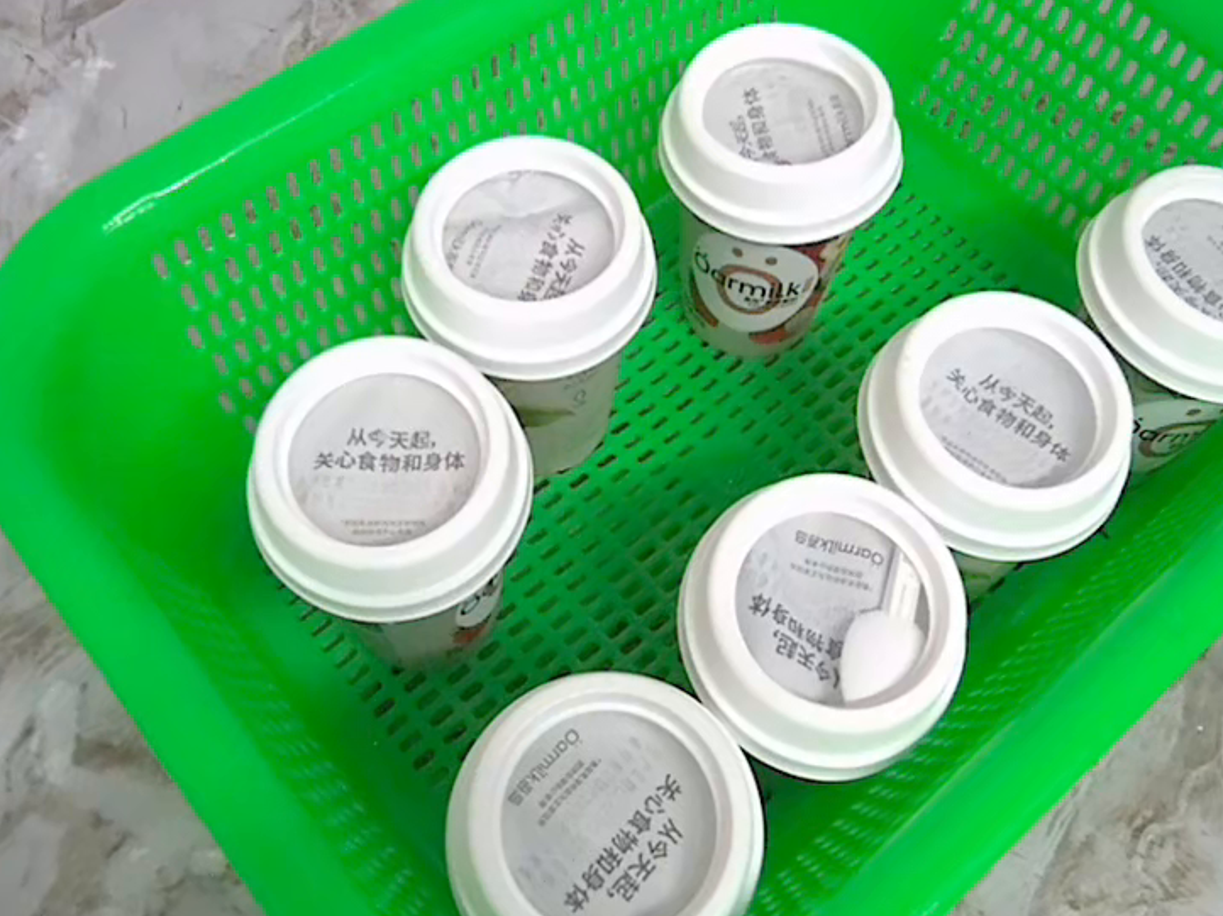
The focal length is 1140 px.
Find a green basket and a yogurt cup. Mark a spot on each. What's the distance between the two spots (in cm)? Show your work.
Green basket: pixel (1084, 56), depth: about 38.4 cm
Yogurt cup: pixel (385, 486), depth: about 28.9 cm
Gap across the image: about 26.2 cm
Depth gap = 38.4 - 28.9 = 9.5 cm
Total distance = sqrt(gap across the image^2 + depth gap^2) = sqrt(26.2^2 + 9.5^2) = 27.9 cm
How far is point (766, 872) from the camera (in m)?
0.295
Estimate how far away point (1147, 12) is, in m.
0.363
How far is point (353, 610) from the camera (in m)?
0.277
